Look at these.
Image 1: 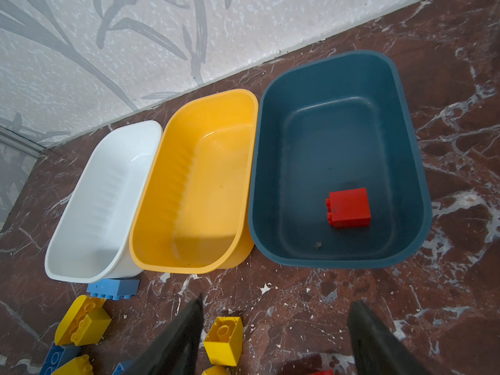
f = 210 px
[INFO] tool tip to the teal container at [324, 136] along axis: 24.0 cm
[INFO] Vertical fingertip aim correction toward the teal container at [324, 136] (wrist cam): up
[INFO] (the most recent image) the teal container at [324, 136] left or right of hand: right
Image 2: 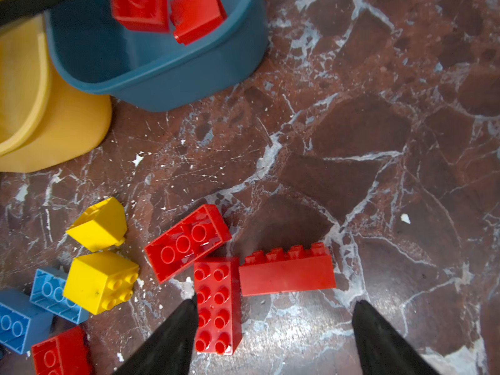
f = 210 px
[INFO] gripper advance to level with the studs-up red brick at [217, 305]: 4.6 cm
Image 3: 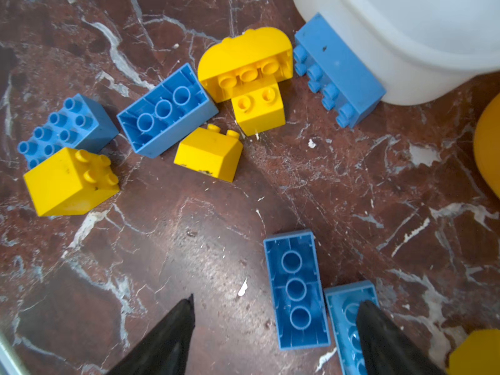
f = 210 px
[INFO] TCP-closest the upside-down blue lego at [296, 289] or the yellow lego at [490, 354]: the upside-down blue lego
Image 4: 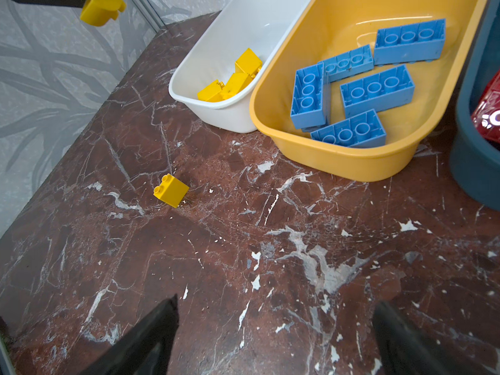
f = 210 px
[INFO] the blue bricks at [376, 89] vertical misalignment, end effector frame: 7.5 cm up
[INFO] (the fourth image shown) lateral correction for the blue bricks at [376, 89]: 11.1 cm to the right
